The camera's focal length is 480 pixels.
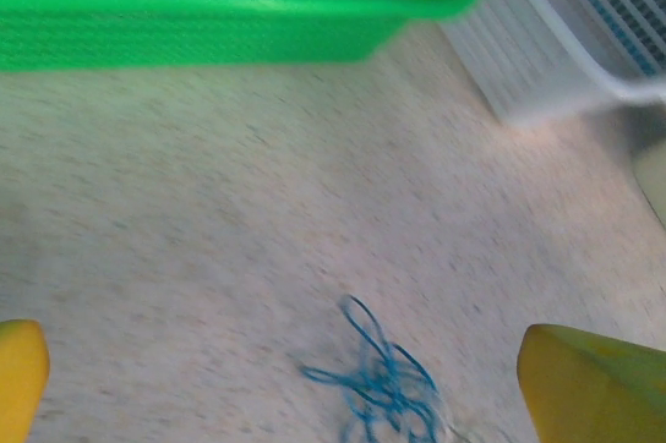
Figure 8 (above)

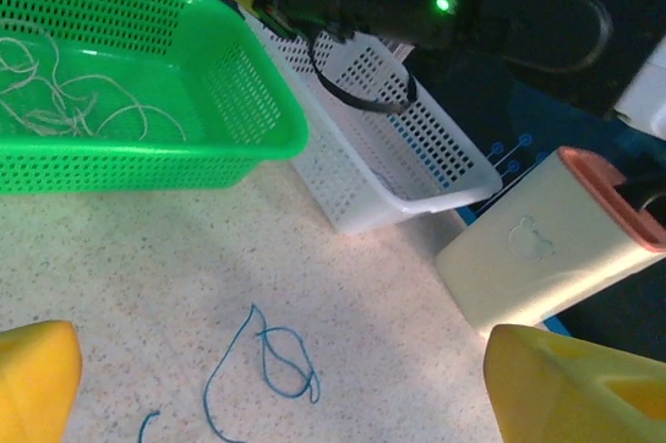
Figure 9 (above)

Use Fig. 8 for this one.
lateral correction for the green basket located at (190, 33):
left
